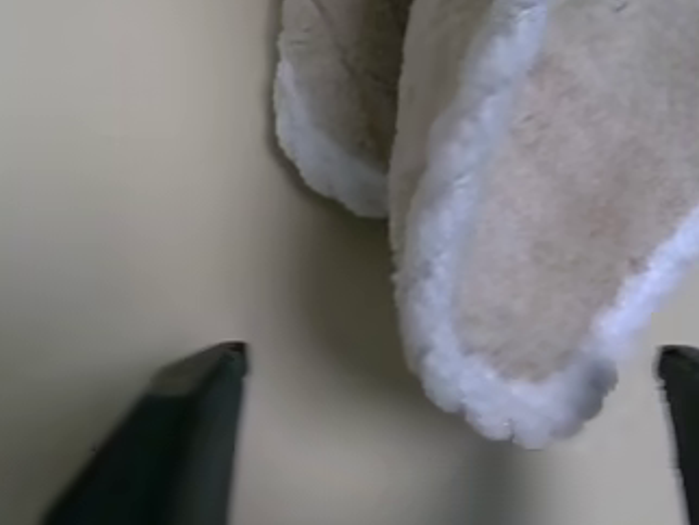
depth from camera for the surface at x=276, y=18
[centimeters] Its depth is about 18.3cm.
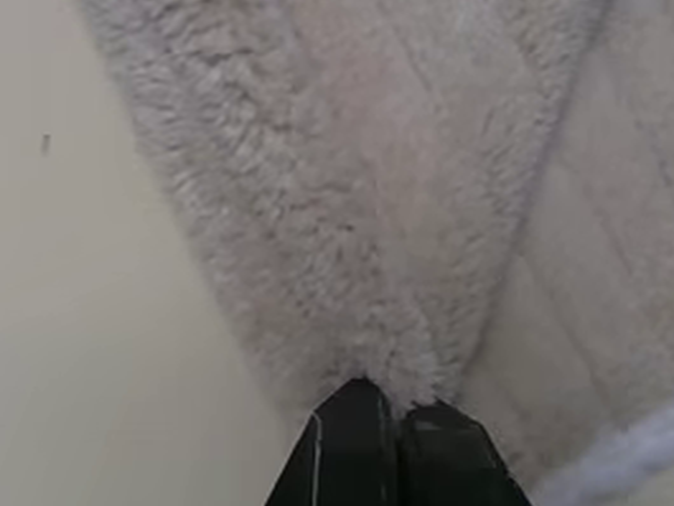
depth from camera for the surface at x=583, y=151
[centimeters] Its depth is about 15.4cm.
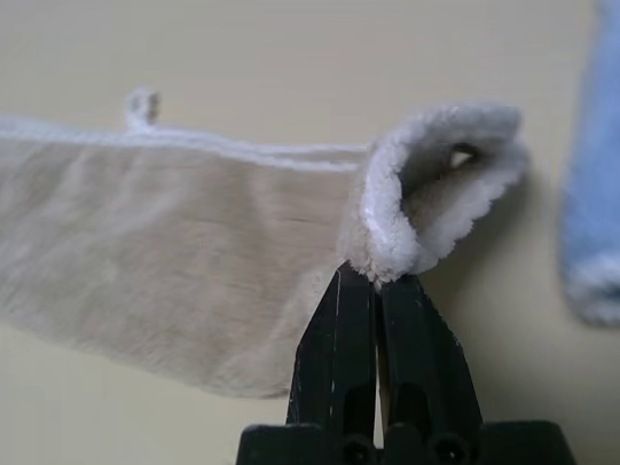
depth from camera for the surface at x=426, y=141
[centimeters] Its depth is about 13.2cm.
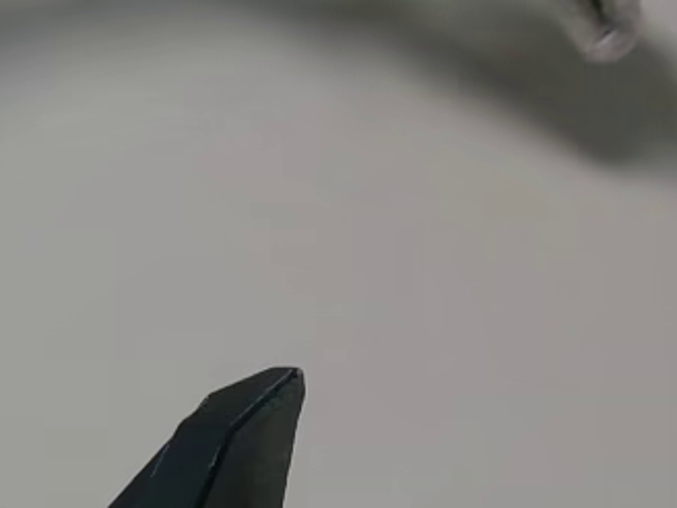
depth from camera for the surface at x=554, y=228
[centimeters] Its depth is about 30.7cm.
